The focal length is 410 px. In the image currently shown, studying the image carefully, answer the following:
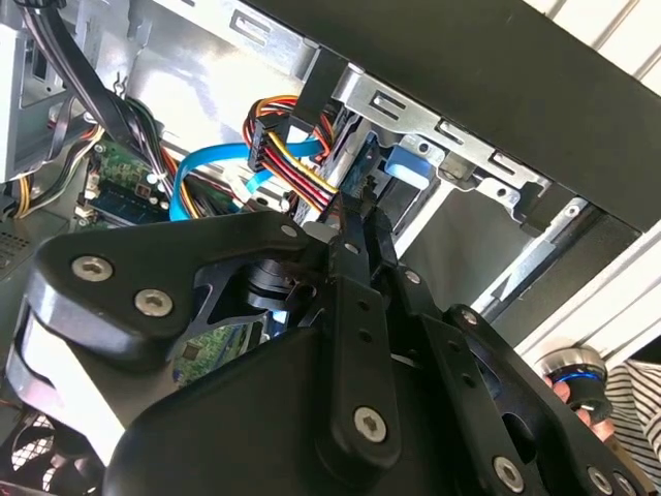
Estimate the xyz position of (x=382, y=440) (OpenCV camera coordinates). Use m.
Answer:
(0.008, 0.031, 0.064)

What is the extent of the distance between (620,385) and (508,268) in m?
0.647

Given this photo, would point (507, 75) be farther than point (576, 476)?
Yes

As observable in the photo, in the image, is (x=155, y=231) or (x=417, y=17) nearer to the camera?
(x=155, y=231)

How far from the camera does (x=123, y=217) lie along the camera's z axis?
0.976ft

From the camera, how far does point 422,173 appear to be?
148 mm

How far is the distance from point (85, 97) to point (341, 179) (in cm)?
11.8

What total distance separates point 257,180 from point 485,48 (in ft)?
0.529

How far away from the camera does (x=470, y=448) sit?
0.070 metres

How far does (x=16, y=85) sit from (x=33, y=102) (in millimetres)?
90

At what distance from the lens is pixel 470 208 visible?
25.2 centimetres

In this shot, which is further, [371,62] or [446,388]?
[371,62]

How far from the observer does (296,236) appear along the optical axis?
117 mm

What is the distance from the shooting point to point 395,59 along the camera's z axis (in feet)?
0.387

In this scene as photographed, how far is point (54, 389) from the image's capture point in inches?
2.98

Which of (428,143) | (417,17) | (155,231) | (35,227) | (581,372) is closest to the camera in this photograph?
(155,231)

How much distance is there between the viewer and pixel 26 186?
11.61 inches

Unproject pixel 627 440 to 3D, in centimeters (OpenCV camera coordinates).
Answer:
(49.0, 32.1, 66.4)

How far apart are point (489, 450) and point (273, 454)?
3.8 cm

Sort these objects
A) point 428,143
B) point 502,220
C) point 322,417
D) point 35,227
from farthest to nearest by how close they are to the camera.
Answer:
point 35,227
point 502,220
point 428,143
point 322,417

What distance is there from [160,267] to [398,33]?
8.9 centimetres

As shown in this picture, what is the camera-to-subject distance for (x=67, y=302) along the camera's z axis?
0.066m

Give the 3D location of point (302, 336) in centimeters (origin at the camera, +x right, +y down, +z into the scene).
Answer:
(-0.6, 1.9, 8.7)
